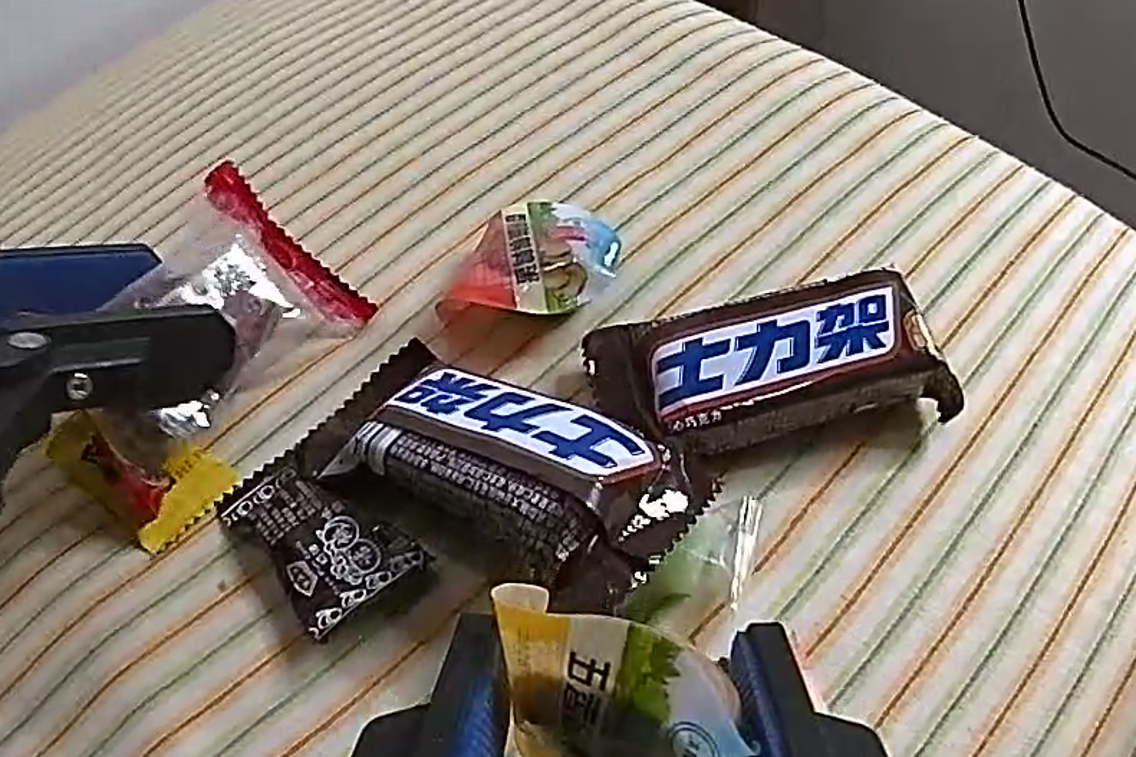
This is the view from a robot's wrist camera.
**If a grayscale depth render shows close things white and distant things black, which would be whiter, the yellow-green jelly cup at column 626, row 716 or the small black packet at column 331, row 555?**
The yellow-green jelly cup.

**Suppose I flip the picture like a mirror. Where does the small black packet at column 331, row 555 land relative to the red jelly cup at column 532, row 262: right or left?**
Right.

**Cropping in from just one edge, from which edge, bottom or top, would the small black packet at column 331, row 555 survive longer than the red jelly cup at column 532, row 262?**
Top.

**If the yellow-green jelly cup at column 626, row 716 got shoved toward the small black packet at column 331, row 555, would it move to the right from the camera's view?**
No.

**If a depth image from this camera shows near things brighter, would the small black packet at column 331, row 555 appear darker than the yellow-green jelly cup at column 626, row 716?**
Yes.

